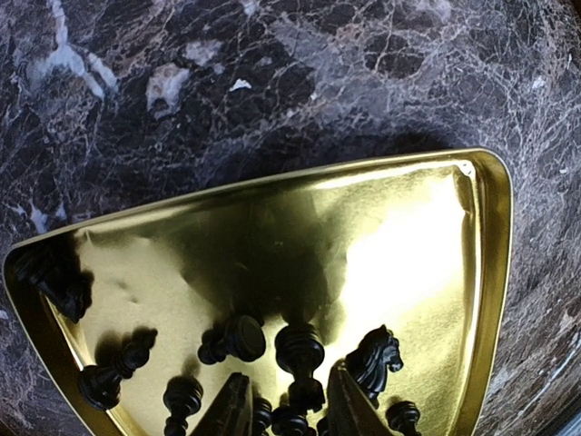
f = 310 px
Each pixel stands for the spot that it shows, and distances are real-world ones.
Pixel (534, 353) and pixel (538, 259): distance? -> 65 millimetres
Estimate how far from the lens pixel (320, 46) is. -> 82 millimetres
How far from the camera would you say pixel (455, 166) is? -> 92 millimetres
From where the camera stands, is pixel (246, 424) or pixel (284, 419) closer? -> Pixel (246, 424)
